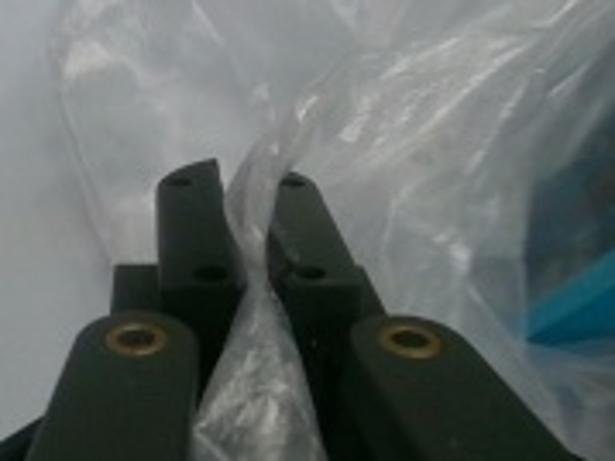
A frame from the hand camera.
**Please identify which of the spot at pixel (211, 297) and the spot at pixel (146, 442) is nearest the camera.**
the spot at pixel (146, 442)

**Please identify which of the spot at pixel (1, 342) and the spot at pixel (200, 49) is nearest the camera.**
the spot at pixel (1, 342)

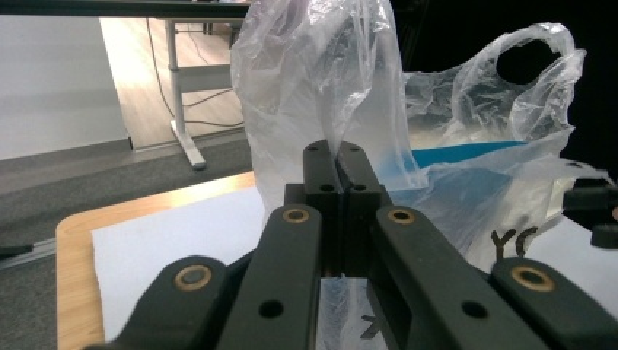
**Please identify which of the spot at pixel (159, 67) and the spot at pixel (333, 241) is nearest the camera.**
the spot at pixel (333, 241)

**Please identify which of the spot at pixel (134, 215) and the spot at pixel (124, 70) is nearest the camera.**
the spot at pixel (134, 215)

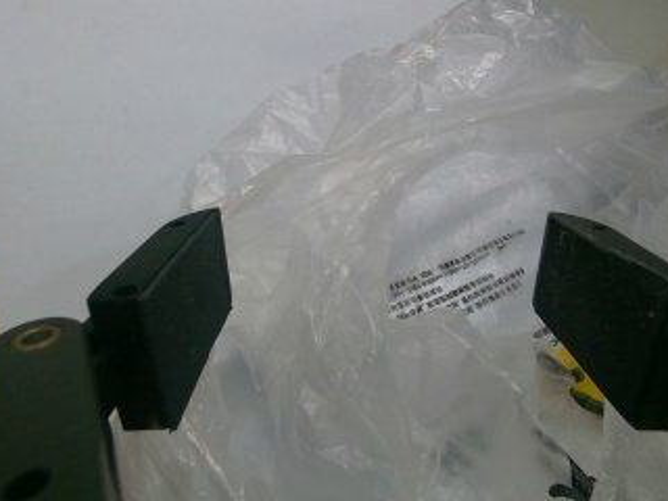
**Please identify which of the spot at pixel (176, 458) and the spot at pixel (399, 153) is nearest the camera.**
the spot at pixel (176, 458)

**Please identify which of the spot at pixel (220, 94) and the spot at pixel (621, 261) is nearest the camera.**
the spot at pixel (621, 261)

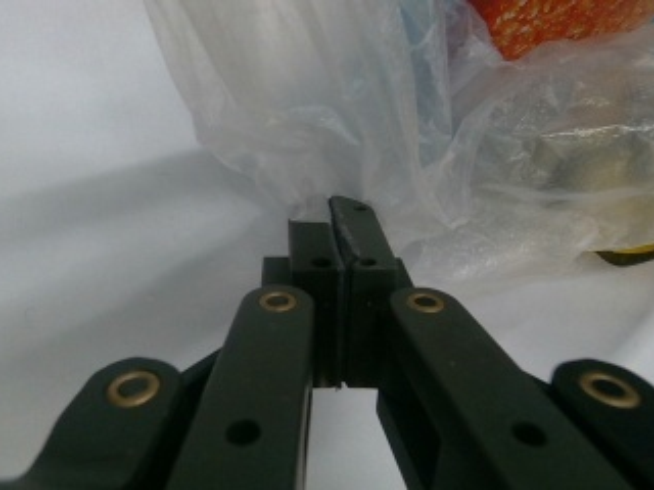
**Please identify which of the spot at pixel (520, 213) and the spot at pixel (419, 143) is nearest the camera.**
the spot at pixel (419, 143)

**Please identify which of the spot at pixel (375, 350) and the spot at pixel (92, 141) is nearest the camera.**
the spot at pixel (375, 350)

